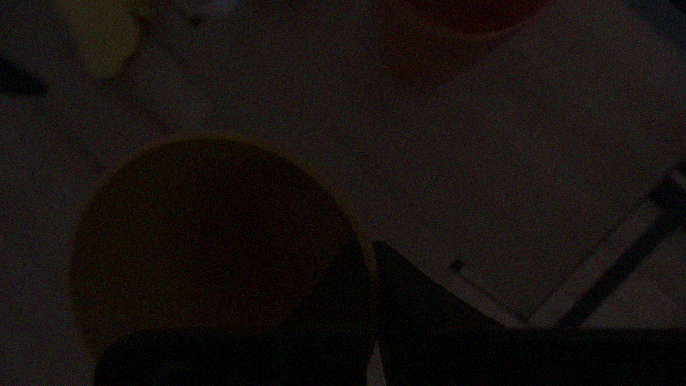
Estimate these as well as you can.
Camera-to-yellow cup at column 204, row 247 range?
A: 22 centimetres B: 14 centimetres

B

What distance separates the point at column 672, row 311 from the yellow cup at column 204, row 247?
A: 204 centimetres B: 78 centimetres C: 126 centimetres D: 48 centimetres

D

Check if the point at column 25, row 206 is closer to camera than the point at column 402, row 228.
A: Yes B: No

B

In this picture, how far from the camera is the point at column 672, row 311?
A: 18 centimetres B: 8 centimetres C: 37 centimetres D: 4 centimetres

C

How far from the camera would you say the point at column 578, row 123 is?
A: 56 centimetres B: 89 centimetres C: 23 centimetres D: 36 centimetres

C

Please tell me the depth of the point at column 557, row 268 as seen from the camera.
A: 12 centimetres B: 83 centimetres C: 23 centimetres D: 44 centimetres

C

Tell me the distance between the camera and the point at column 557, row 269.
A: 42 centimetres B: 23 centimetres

B

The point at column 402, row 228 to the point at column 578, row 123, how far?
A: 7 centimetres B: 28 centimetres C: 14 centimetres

C

